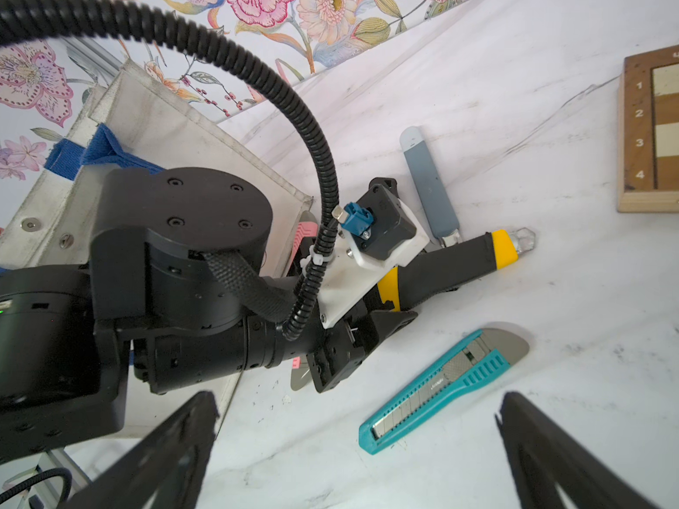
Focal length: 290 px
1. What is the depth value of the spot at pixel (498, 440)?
21.4 centimetres
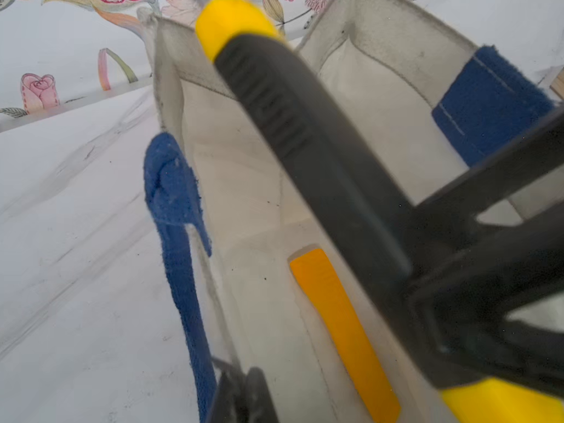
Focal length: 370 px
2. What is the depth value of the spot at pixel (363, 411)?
28.0 centimetres
